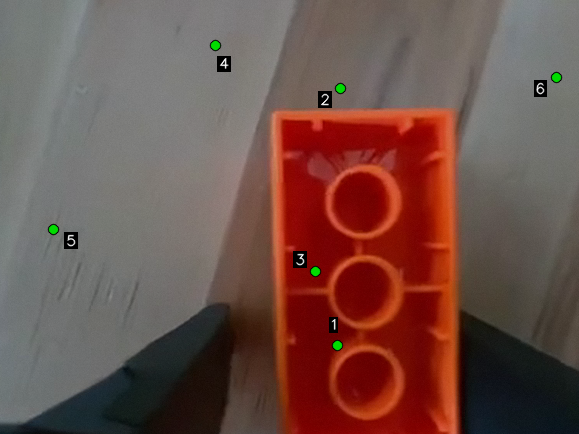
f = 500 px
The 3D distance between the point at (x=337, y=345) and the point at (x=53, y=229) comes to 0.07 m.
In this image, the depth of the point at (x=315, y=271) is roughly 0.09 m.
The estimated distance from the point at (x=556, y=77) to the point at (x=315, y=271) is 0.07 m.
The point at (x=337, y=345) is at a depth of 0.09 m.
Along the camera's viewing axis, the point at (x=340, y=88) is 0.11 m out.
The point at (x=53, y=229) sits 0.11 m from the camera.
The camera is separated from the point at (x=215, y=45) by 0.11 m.
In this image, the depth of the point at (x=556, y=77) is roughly 0.11 m.
